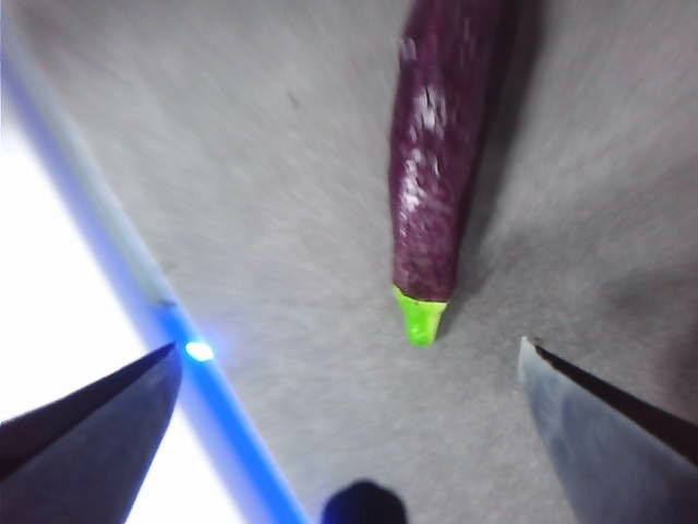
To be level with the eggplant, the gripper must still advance 7.4 centimeters.
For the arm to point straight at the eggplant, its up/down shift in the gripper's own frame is 3.8 centimeters up.
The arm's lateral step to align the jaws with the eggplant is 3.1 centimeters to the right.
